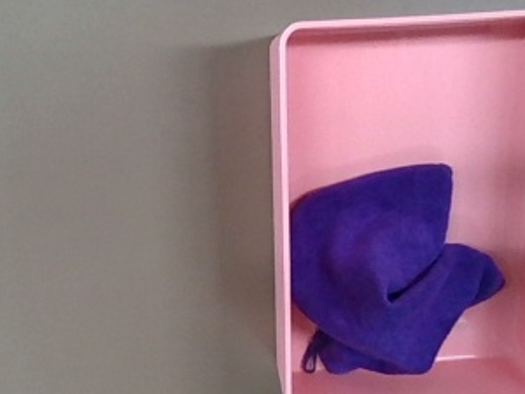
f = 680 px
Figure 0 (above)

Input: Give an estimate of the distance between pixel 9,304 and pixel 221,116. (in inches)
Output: about 10 inches
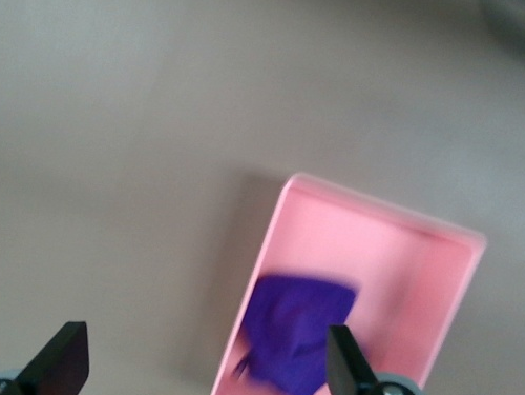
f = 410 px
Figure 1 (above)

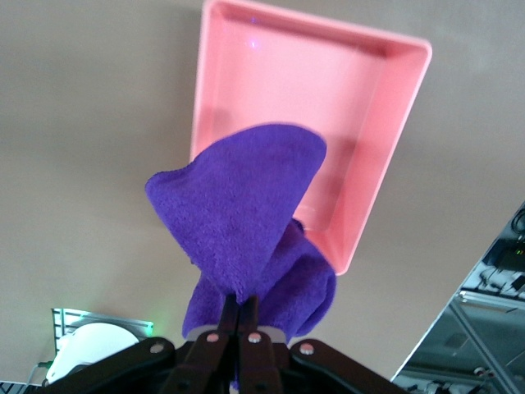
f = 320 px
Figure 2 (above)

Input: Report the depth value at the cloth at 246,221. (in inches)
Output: about 7 inches
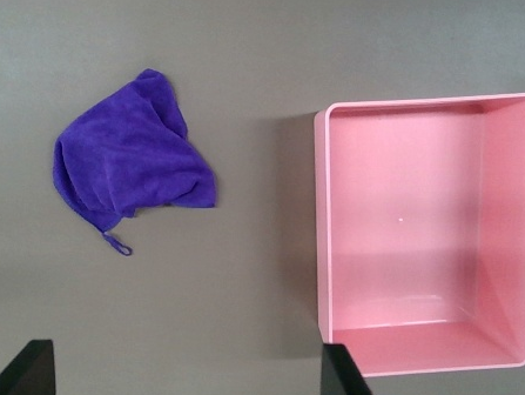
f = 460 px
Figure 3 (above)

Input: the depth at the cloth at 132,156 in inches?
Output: about 22 inches
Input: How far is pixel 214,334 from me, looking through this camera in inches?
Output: about 25 inches
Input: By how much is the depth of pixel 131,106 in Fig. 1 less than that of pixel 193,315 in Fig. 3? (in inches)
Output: 3 inches
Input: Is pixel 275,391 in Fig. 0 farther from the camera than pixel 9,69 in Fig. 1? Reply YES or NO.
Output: YES
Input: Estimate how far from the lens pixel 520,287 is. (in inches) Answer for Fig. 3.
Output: about 23 inches
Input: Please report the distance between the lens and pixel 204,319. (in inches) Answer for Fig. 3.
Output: about 25 inches
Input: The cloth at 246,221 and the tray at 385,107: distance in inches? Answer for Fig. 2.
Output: about 13 inches
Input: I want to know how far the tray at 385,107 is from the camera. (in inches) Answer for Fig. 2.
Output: about 16 inches
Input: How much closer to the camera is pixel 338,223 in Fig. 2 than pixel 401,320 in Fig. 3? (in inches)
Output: 5 inches
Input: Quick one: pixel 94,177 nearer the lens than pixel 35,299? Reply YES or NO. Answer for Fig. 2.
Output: YES
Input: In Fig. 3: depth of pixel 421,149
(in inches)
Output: about 24 inches
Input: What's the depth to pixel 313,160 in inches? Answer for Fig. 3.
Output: about 24 inches
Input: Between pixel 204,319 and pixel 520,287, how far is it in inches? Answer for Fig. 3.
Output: about 16 inches
